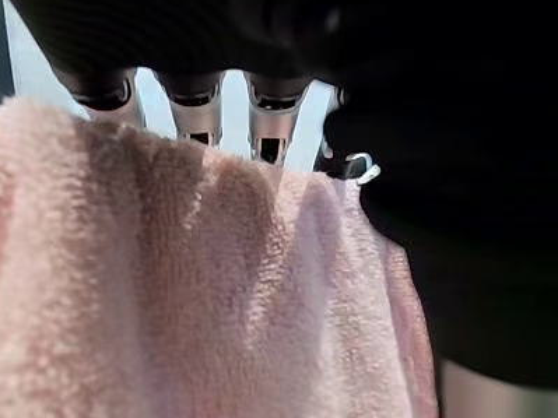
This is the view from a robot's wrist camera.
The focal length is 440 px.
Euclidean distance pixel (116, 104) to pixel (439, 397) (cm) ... 11.7
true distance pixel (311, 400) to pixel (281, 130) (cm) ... 9.6
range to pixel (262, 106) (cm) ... 13.3
